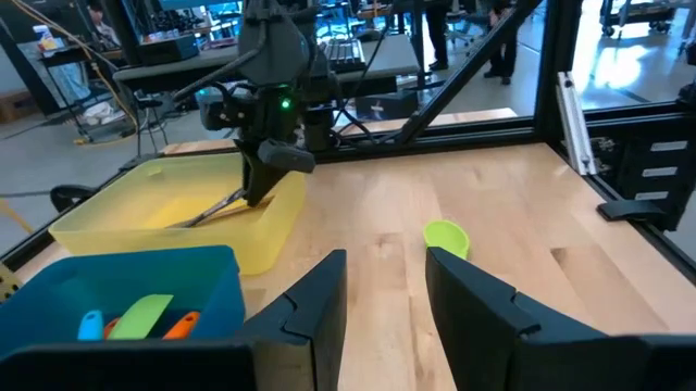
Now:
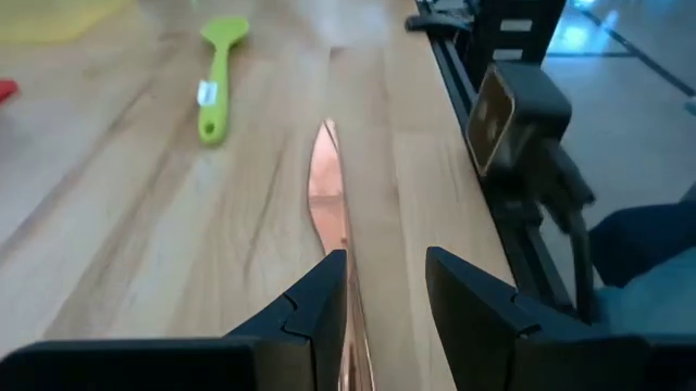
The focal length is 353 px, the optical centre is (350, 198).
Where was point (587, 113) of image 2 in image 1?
hidden
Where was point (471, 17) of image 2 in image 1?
[609, 167]
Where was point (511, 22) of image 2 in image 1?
[654, 168]
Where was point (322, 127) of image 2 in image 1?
hidden
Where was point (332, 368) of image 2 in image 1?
on the gripper
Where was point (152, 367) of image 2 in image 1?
on the gripper
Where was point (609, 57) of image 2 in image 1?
hidden
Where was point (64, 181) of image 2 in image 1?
out of view
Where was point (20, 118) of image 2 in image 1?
hidden
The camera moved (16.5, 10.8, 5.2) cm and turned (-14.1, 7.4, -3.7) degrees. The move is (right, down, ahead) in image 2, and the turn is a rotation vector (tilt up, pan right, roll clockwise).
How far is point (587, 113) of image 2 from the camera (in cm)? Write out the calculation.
In image 1: hidden, so can't triangulate
Depth ≈ 172.6 cm
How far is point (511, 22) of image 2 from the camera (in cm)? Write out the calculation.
In image 1: (654, 168)
Lens distortion: small
With the camera's turn undone = (654, 168) rotated by (14.1, -7.4, 3.7) degrees = (597, 102)
Disparity in x = 597 − 511 = 86 px
Pixels from centre = 597 − 350 = 247 px
Depth = (focal length × move right − pixels from centre × move ahead) ÷ disparity = (353 × 16.5 − 247 × 5.2) ÷ 86 = (5824.5 − 1284.4) ÷ 86 = 4540.1 ÷ 86 = 52.8 cm
